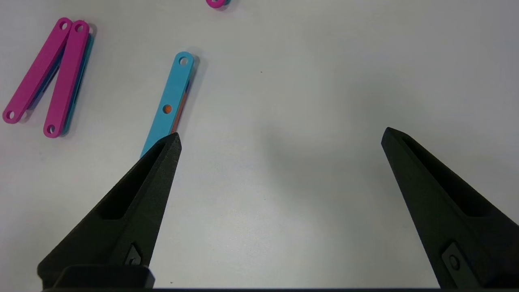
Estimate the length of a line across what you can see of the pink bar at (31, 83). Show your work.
Physical size: about 12.8 cm
Endpoints: (8, 123), (69, 19)
Size in the image = sqrt((69 - 8)^2 + (123 - 19)^2) = 121 px
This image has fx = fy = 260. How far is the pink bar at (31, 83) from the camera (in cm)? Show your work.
Depth = focal length * physical size / size in the image = 260 * 12.8 / 121 = 27.5 cm
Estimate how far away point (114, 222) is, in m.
0.07
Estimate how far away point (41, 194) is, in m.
0.28
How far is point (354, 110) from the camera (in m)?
0.24
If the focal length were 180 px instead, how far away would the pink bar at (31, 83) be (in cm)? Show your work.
Depth = focal length * physical size / size in the image = 180 * 12.8 / 121 = 19.0 cm
